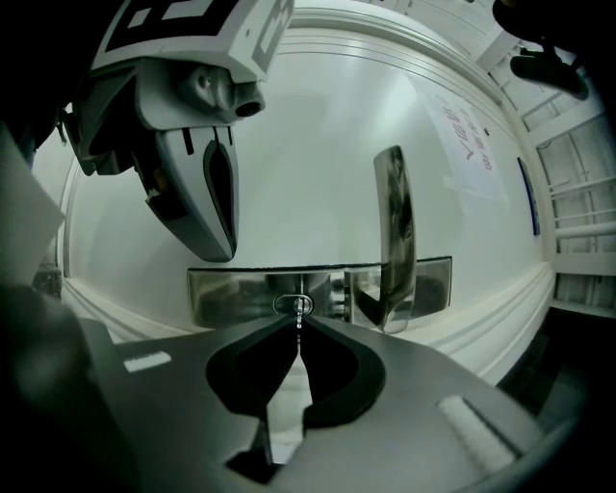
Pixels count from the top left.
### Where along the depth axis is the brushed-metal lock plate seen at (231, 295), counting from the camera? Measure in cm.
13.6 centimeters.

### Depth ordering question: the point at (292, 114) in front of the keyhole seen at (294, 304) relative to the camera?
No.

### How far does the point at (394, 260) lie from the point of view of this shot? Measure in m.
0.085 meters.

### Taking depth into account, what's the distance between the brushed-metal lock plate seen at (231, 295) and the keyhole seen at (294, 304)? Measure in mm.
66 millimeters.

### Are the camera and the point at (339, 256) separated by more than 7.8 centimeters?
Yes.

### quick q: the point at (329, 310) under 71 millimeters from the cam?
No.

